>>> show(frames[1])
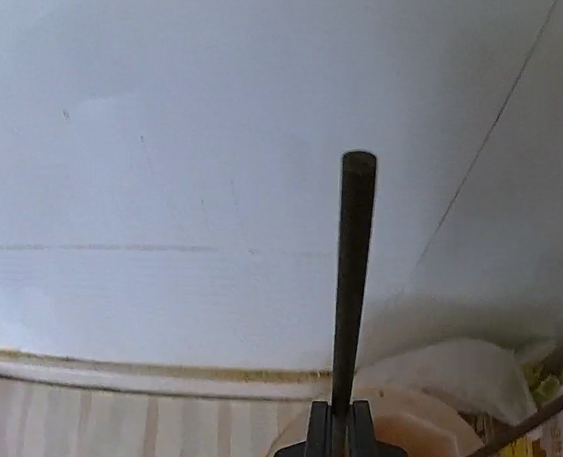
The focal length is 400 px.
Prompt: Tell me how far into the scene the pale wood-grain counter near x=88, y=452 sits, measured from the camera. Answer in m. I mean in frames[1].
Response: Around 0.314 m.

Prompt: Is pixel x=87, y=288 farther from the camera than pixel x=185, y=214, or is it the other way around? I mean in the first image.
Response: Pixel x=87, y=288 is the more distant one.

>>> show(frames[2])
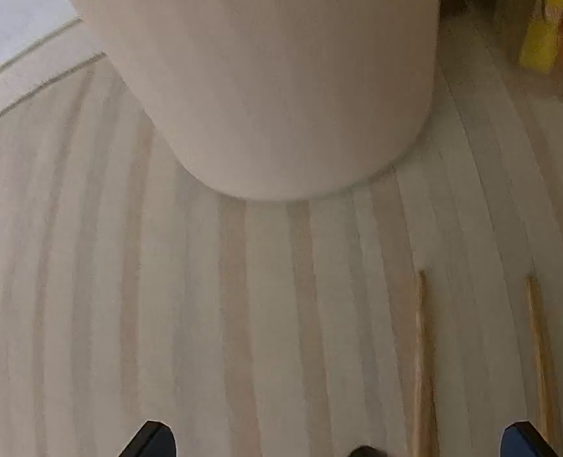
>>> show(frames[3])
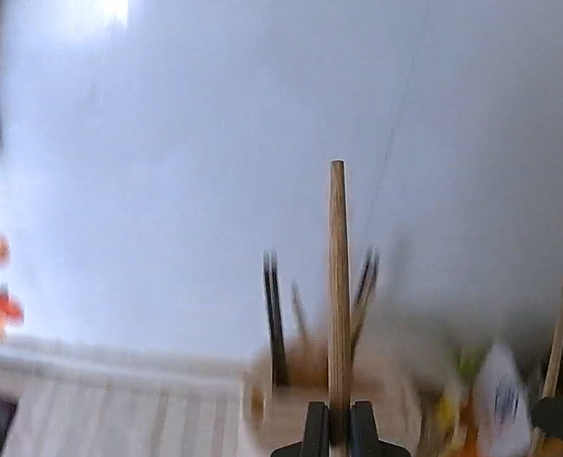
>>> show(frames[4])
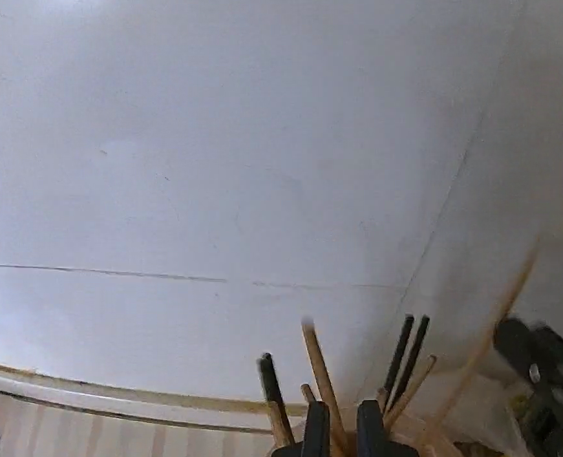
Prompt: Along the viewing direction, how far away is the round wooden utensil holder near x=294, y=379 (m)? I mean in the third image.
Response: Depth: 0.293 m.

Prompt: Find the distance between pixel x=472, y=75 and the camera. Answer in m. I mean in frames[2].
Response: Pixel x=472, y=75 sits about 0.182 m away.

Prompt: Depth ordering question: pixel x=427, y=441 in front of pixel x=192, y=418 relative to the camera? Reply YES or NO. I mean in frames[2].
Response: YES

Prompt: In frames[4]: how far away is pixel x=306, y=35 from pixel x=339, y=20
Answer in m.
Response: Around 0.014 m.

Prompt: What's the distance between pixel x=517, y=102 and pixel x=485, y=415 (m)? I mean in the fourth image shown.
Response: Roughly 0.217 m in a straight line.

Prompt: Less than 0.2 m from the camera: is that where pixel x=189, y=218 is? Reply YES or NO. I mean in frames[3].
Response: NO

